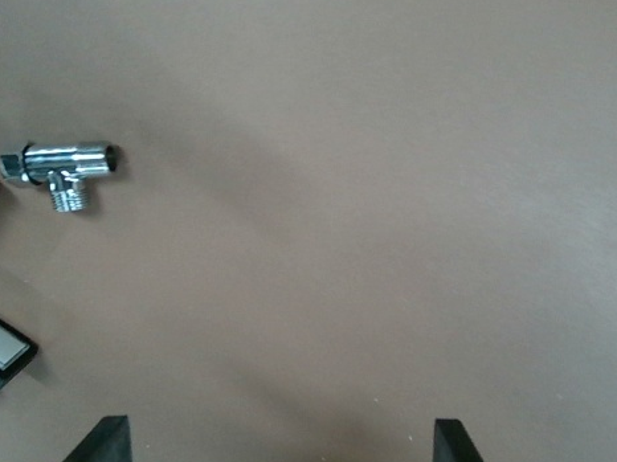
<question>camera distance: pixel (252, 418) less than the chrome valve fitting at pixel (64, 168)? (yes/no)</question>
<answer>No.</answer>
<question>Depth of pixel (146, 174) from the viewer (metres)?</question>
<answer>0.296 metres.</answer>
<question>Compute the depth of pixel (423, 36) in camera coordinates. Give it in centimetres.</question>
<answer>26.6 centimetres.</answer>
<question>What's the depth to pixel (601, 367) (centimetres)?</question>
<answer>30.3 centimetres.</answer>
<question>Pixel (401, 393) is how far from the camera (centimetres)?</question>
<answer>31.8 centimetres.</answer>
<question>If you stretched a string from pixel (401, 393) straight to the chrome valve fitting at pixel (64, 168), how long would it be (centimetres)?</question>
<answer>23.8 centimetres.</answer>
